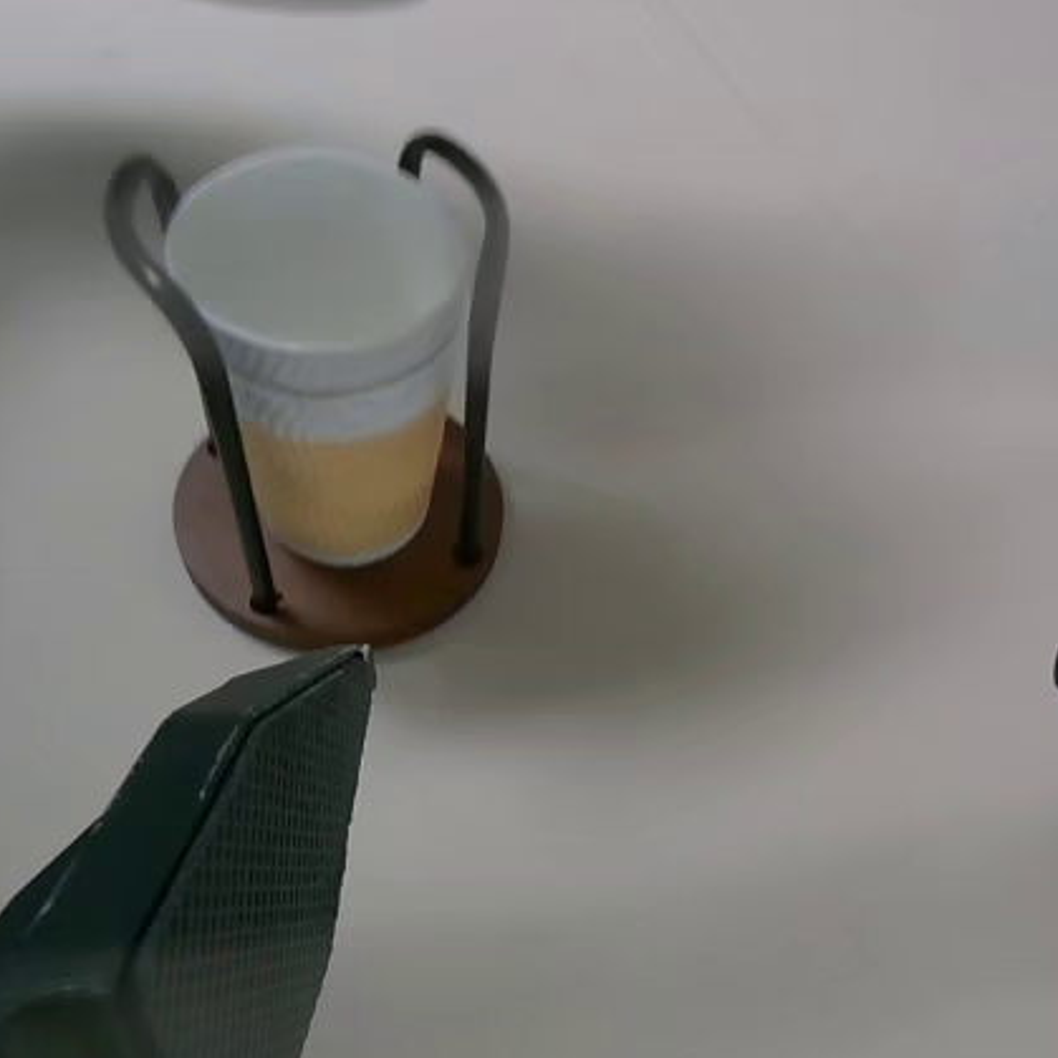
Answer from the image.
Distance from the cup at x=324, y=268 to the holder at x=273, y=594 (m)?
roughly 0.108 m
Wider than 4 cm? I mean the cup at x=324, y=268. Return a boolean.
True
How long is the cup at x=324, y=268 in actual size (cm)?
11.1 cm.
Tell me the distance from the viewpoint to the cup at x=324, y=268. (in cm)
The camera is 22.3 cm from the cup at x=324, y=268.
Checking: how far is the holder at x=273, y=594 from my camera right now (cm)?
Somewhere near 29.4 cm.
